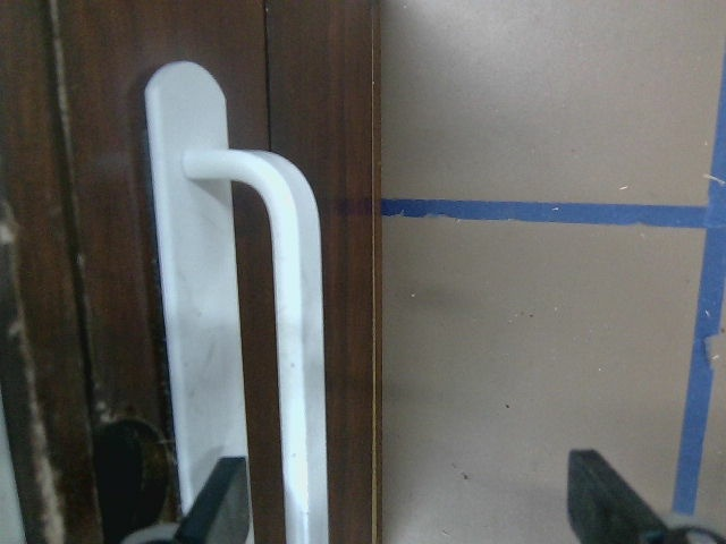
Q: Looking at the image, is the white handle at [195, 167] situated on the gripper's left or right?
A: left
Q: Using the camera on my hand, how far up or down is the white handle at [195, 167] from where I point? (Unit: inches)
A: up by 3.5
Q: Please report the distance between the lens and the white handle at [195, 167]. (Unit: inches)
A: 5.2
